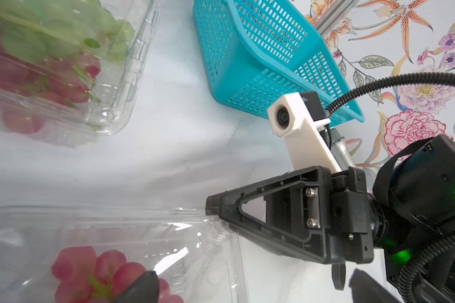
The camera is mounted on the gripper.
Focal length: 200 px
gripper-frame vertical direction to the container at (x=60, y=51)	Up
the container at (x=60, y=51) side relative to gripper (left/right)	Left
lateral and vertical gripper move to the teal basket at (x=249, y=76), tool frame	Left 0.7cm and up 7.4cm
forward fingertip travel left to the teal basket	19.8cm
